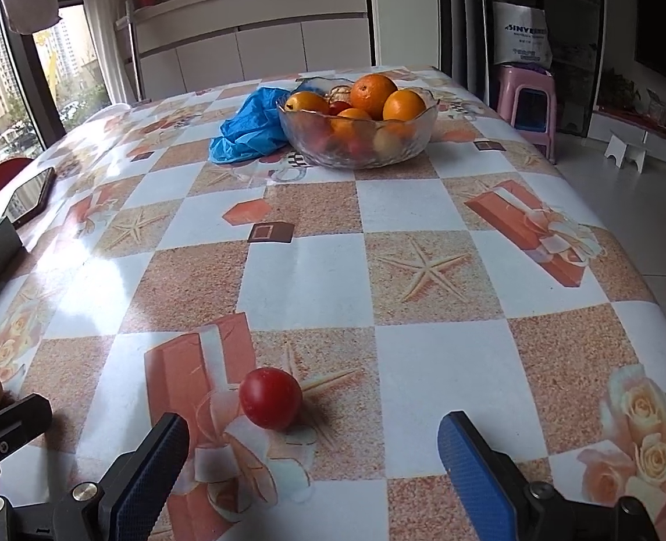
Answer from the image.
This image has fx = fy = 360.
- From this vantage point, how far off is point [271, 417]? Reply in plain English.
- It's roughly 10.9 cm from the lens.
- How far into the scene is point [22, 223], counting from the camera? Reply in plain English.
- 28.5 cm.
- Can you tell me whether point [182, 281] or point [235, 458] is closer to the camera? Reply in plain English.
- Point [235, 458], by the look of it.
